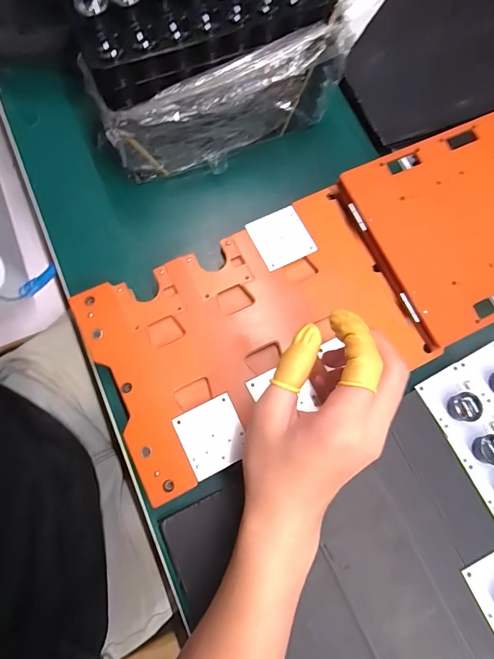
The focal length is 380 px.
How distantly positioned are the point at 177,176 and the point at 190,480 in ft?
0.92

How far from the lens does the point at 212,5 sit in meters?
0.27

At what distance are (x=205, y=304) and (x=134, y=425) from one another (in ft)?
0.34

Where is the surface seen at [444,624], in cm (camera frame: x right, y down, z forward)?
(14.0, 20.9, 26.6)

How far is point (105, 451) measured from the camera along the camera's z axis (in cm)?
48.2

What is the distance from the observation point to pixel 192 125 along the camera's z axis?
31.0cm

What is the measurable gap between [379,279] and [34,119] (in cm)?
36.1

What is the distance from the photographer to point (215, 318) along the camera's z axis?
29.6 cm

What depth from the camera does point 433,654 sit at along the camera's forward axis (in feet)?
0.86

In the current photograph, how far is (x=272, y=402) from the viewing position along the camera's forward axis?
218 millimetres

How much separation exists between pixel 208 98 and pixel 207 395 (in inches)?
9.21

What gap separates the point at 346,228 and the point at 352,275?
0.147 ft

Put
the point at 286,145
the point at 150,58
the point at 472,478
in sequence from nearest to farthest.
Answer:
the point at 150,58, the point at 472,478, the point at 286,145

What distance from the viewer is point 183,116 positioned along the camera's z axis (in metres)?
0.30

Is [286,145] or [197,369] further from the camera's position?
[286,145]

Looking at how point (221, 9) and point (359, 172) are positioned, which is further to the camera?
point (359, 172)

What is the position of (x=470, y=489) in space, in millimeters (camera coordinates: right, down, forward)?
(174, 125, 294)

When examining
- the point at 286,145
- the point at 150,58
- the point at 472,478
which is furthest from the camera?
the point at 286,145

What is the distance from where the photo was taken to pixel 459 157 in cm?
32.0

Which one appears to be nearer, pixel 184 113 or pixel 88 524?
pixel 184 113

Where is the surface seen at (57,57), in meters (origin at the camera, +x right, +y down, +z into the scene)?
(-0.179, -0.256, 0.354)

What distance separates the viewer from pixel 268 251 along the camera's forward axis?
31.1 cm

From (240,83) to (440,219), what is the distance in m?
0.19
